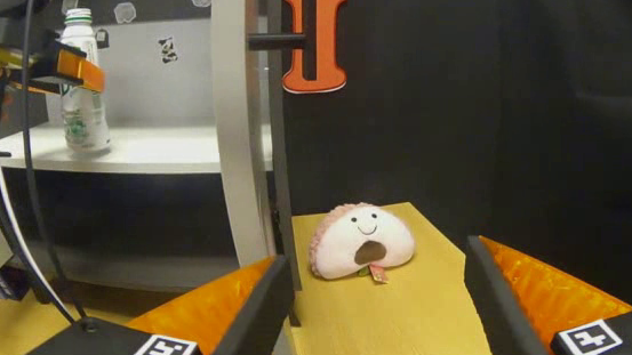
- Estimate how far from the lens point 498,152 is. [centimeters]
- 110.8 centimeters
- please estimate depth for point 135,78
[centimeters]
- 69.9 centimeters
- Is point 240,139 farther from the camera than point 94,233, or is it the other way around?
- point 94,233
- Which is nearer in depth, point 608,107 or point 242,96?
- point 242,96
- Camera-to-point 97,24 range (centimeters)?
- 63.1 centimeters
